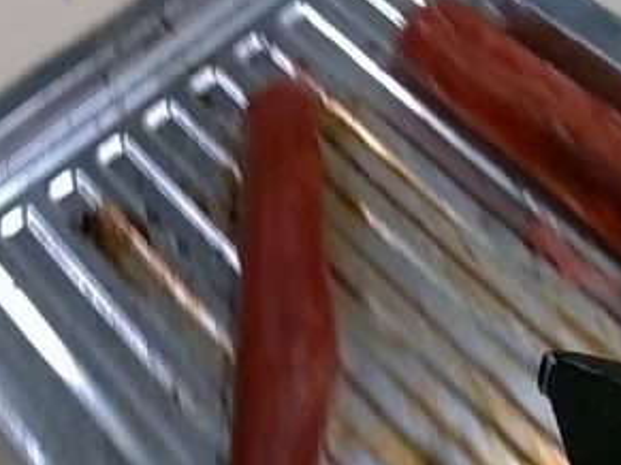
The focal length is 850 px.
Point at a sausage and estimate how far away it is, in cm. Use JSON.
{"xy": [287, 325], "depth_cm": 14.1}
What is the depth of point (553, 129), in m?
0.153
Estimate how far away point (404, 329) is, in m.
0.156
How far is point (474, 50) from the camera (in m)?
0.162
